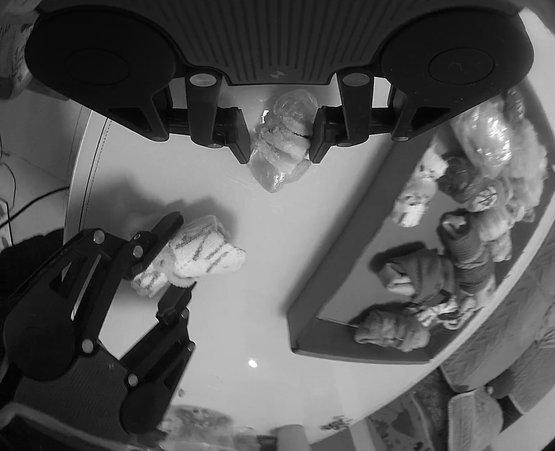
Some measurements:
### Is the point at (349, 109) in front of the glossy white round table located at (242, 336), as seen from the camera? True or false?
True

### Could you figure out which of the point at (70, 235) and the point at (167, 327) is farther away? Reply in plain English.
Depth comparison of the point at (70, 235) and the point at (167, 327): the farther is the point at (70, 235).

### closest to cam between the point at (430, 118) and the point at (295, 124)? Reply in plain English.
Weighing the point at (430, 118) against the point at (295, 124) for camera distance, the nearer is the point at (430, 118).

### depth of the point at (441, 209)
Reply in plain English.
The range from the camera to the point at (441, 209) is 8.5 inches.

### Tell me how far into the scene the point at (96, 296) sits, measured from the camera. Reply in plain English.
The distance from the camera to the point at (96, 296) is 4.2 inches.

